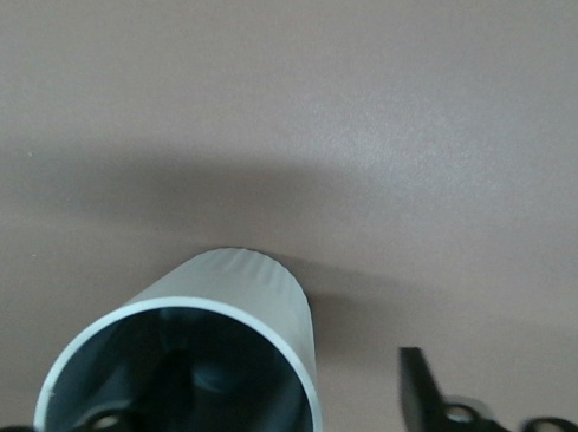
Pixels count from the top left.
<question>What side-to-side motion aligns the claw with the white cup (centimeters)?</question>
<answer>left by 1.8</answer>
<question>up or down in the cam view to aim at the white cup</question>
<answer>up</answer>
